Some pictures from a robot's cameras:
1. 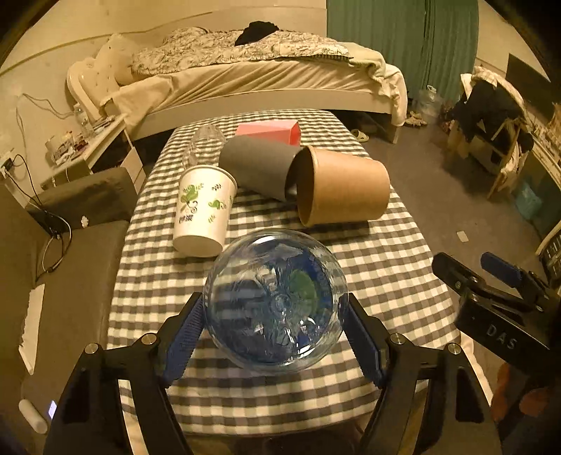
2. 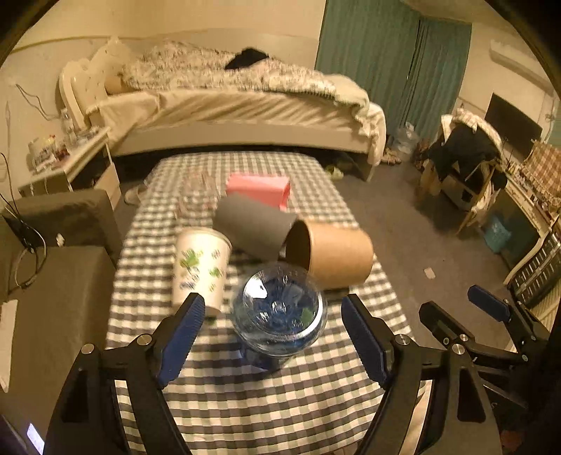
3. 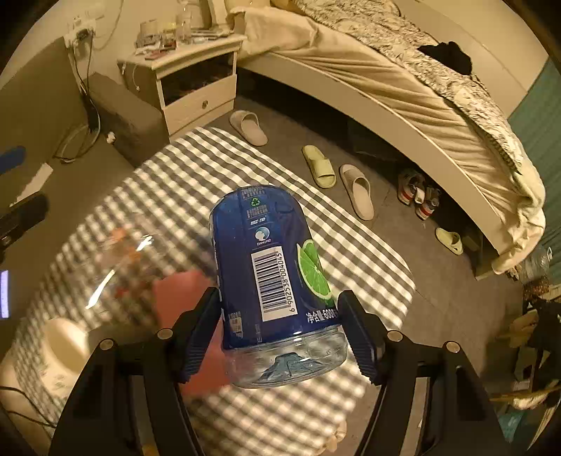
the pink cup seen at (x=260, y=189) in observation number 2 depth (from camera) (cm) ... 32
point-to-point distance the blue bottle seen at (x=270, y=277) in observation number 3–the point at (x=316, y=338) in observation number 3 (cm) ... 4
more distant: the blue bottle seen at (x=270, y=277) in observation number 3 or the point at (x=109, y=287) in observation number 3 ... point at (x=109, y=287) in observation number 3
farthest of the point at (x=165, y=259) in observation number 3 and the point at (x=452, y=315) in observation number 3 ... point at (x=452, y=315) in observation number 3
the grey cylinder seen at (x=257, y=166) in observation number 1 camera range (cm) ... 24
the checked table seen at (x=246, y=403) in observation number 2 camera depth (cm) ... 17
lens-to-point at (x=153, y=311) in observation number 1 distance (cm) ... 19
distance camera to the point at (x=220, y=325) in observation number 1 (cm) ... 10
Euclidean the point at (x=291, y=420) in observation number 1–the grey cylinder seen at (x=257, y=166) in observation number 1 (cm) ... 26
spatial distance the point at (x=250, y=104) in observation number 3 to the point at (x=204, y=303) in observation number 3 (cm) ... 132
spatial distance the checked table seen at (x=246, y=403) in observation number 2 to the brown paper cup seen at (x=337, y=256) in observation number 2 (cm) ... 18
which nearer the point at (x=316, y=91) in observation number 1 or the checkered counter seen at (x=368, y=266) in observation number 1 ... checkered counter seen at (x=368, y=266) in observation number 1
